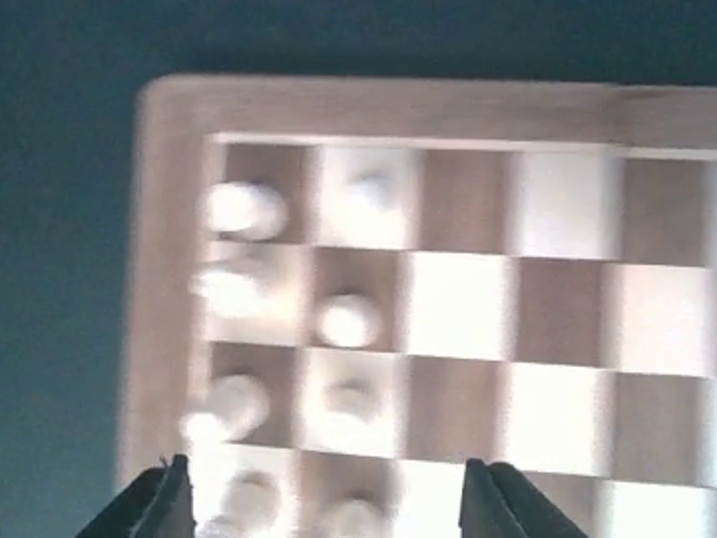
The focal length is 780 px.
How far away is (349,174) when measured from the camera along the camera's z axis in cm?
23.5

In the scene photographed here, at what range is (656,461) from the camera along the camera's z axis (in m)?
0.226

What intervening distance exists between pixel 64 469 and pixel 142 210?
9.7 cm

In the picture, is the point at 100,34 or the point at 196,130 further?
the point at 100,34

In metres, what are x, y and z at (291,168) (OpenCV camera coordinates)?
(-0.020, -0.031, 0.236)

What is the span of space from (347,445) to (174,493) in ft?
0.500

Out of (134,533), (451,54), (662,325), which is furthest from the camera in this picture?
(451,54)

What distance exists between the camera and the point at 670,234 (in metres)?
0.227

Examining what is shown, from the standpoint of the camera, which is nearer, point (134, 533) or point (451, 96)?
point (134, 533)

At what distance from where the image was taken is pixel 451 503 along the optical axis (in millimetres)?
230

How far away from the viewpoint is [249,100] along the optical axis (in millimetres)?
238

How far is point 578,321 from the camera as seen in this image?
0.228 m

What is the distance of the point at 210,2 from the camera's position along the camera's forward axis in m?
0.265

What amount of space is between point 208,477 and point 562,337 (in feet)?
0.370

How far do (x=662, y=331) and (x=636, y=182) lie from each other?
43 millimetres

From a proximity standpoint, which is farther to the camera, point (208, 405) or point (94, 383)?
point (94, 383)

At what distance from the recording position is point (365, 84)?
0.235m

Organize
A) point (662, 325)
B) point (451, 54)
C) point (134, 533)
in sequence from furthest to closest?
point (451, 54) → point (662, 325) → point (134, 533)

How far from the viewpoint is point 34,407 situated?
266 millimetres

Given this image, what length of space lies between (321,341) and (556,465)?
0.248ft

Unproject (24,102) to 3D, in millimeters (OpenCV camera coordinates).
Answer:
(-120, -60, 270)

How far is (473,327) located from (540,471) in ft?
0.146

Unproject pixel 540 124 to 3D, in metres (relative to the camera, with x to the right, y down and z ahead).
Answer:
(0.053, -0.042, 0.230)
